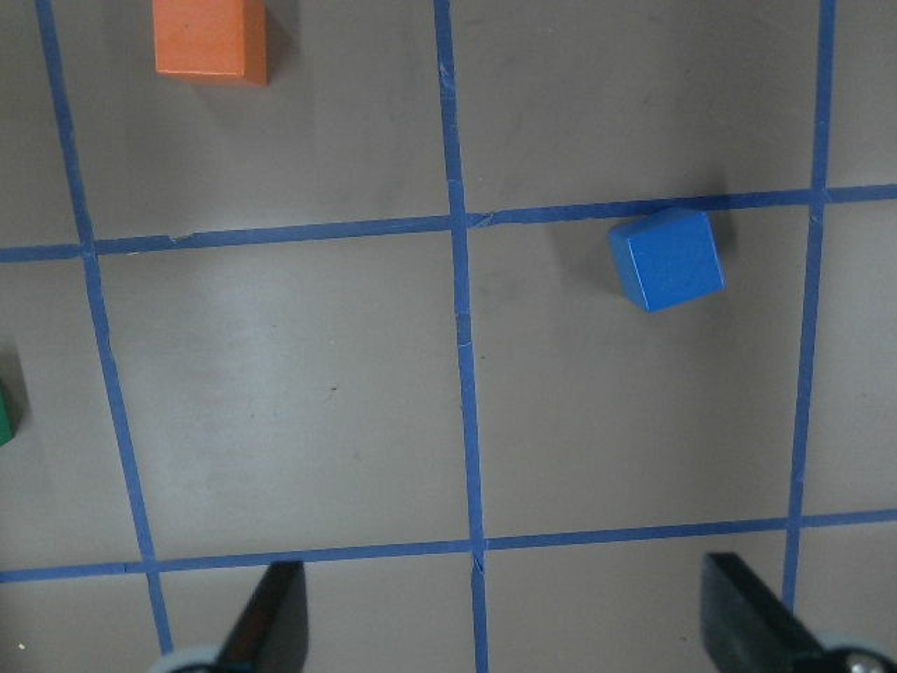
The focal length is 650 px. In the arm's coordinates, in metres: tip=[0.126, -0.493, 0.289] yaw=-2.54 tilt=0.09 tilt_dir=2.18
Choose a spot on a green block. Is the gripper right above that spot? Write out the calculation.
Green block: pixel (4, 419)
Going straight down, the gripper lands at: (469, 344)
Offset right in the picture ≈ -0.323 m
Offset up in the picture ≈ -0.046 m
Picture right, in the arm's axes = (cos(yaw), sin(yaw)) = (cos(-2.54), sin(-2.54)) = (-0.824, -0.566)
Picture up, in the arm's axes = (-sin(yaw), cos(yaw)) = (0.566, -0.824)
Move = offset right × picture right + offset up × picture up = -0.323 × (-0.824, -0.566) + (-0.046) × (0.566, -0.824) = (0.240, 0.221) m
New position = tip + move = (0.126, -0.493) + (0.240, 0.221) = (0.366, -0.272) m
Distance to move = √(0.240² + 0.221²) = 0.326 m
Lined up (within 0.02 m)? 0.326 ≥ 0.02, so no
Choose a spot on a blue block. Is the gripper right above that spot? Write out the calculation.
Blue block: pixel (665, 251)
Going straight down, the gripper lands at: (469, 344)
Offset right in the picture ≈ 0.115 m
Offset up in the picture ≈ 0.064 m
Picture right, in the arm's axes = (cos(yaw), sin(yaw)) = (cos(-2.54), sin(-2.54)) = (-0.824, -0.566)
Picture up, in the arm's axes = (-sin(yaw), cos(yaw)) = (0.566, -0.824)
Move = offset right × picture right + offset up × picture up = 0.115 × (-0.824, -0.566) + 0.064 × (0.566, -0.824) = (-0.059, -0.118) m
New position = tip + move = (0.126, -0.493) + (-0.059, -0.118) = (0.067, -0.611) m
Distance to move = √((-0.059)² + (-0.118)²) = 0.132 m
Lined up (within 0.02 m)? 0.132 ≥ 0.02, so no
